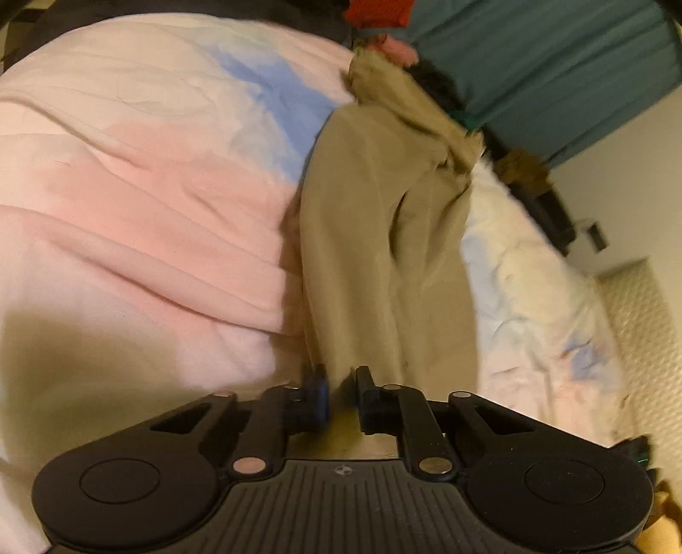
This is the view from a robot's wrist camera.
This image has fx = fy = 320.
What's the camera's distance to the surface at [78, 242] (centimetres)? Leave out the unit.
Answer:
10.8
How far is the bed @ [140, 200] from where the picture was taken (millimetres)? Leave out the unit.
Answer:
138
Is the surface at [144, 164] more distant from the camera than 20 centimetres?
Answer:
No
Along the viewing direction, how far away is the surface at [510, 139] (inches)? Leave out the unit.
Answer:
65.7
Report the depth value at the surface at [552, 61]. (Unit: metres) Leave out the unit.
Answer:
1.106
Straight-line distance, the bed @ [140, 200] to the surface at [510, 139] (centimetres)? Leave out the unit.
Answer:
215.1
